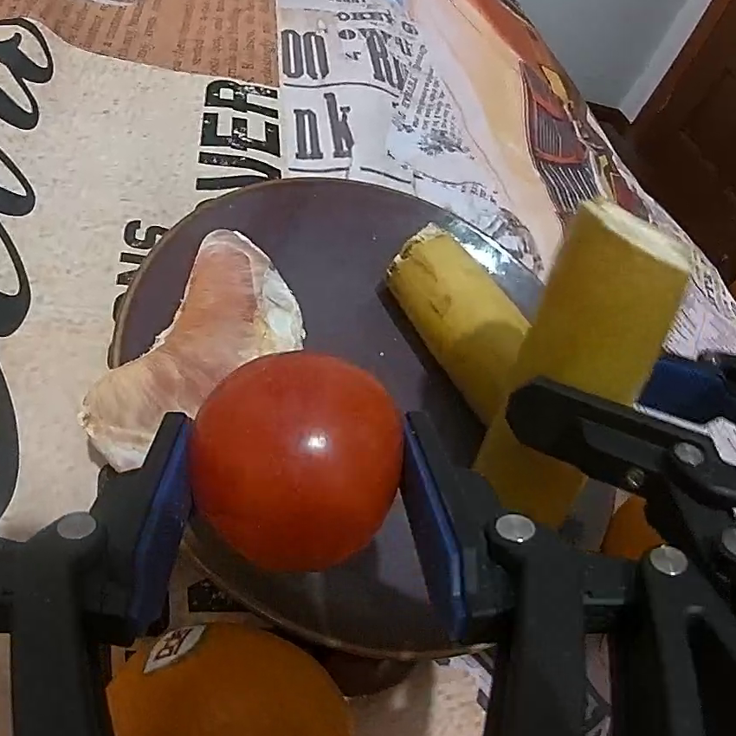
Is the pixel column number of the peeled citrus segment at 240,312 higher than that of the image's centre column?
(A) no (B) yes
(A)
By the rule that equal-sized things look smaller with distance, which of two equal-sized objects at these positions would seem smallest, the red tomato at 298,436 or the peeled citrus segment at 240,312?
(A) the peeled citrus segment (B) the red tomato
(A)
